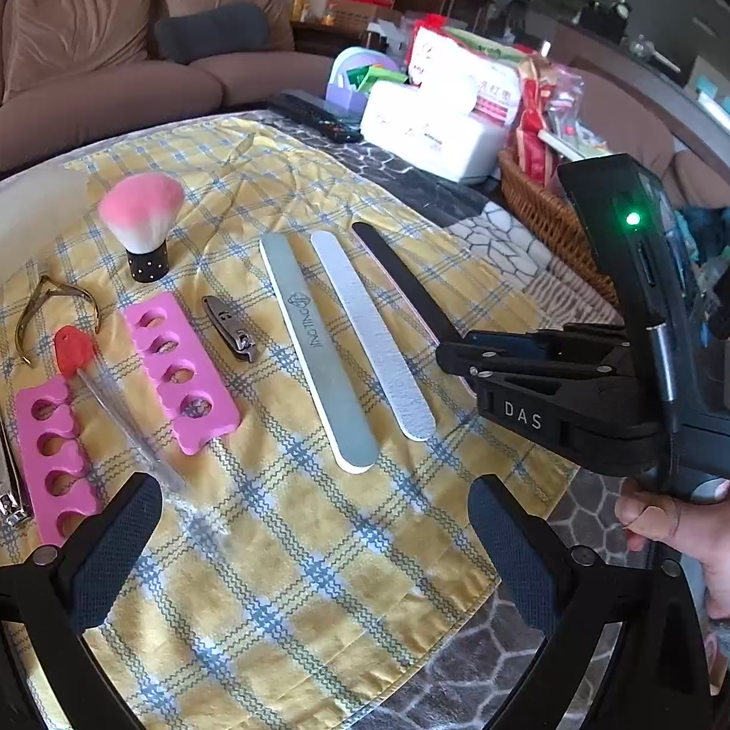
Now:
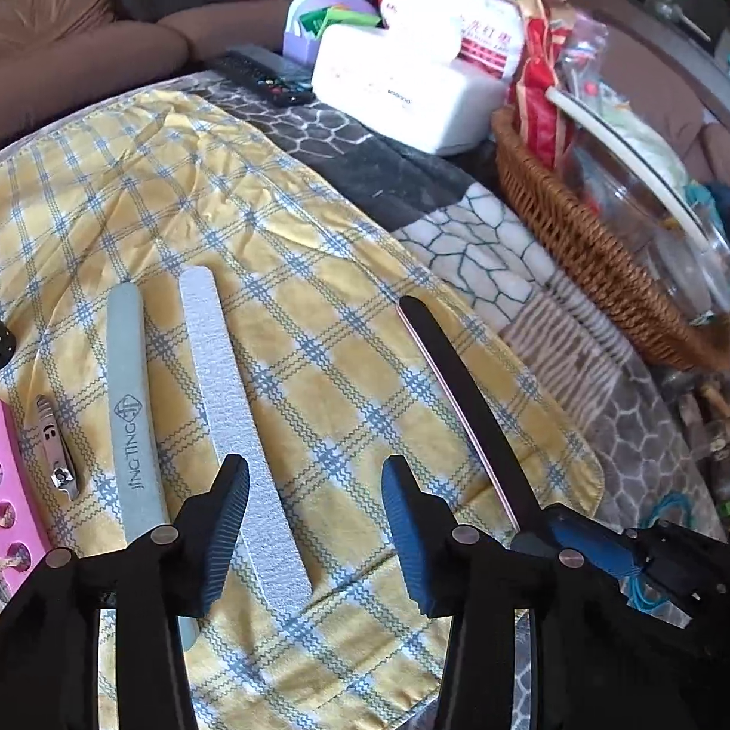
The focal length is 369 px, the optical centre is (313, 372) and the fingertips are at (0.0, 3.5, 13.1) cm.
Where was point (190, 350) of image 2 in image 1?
[328, 278]
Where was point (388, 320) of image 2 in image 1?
[453, 275]
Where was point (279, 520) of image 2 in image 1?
[407, 375]
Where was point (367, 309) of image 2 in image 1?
[438, 268]
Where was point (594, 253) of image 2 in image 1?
[577, 238]
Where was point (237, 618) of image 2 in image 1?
[398, 443]
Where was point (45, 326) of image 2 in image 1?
[200, 254]
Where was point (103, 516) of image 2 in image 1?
[279, 374]
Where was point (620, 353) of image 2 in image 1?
[606, 314]
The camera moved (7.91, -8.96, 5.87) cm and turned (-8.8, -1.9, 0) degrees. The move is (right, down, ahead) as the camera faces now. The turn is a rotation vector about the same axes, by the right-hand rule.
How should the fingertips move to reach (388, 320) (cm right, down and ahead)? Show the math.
Same point in image 1: (453, 275)
Lens distortion: too large to triangulate
Depth ≈ 19.3 cm
Right of the camera = (x - centre x) × depth / focal length = (388 - 313) × 19.3 / 369 = 3.9 cm
Down from the camera = (y - centre y) × depth / focal length = (320 - 372) × 19.3 / 369 = -2.7 cm
Offset = (right, down, depth) - fingertips = (3.9, -2.7, 19.3) - (0.0, 3.5, 13.1) = (3.9, -6.2, 6.2) cm
Would closing now pinch that exact spot? no
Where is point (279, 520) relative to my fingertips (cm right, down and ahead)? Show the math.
Same point in image 1: (407, 375)
Lens distortion: small
With the camera's turn undone = (407, 375) rotated by (8.8, 1.9, 0) degrees = (421, 318)
Shift in y = 318 - 520 = -202 px
Pixels from centre = 318 - 372 = -54 px
Depth = (focal length × move down - pixels from centre × move ahead) / shift = (369 × (-8.96) - (-54) × 5.87) / (-202) = (-3306.24 - (-316.98)) / (-202) = -2989.26 / (-202) = 14.8 cm
Right of the camera ≈ -1.5 cm
Down from the camera ≈ 6.3 cm
Offset = (right, down, depth) - fingertips = (-1.5, 6.3, 14.8) - (0.0, 3.5, 13.1) = (-1.5, 2.8, 1.7) cm
Would closing now pinch that exact spot? no
